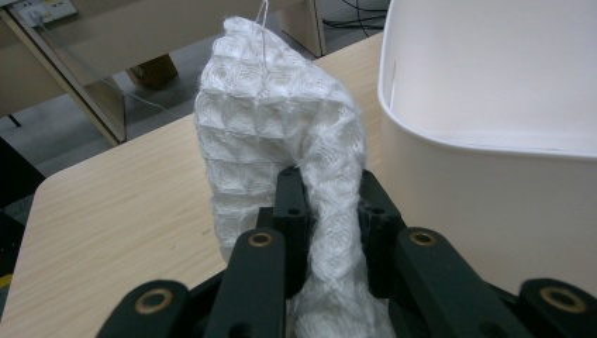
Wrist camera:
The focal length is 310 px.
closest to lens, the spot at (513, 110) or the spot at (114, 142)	the spot at (513, 110)
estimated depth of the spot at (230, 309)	2.0 inches
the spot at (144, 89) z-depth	74.9 inches
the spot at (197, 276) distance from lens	10.0 inches
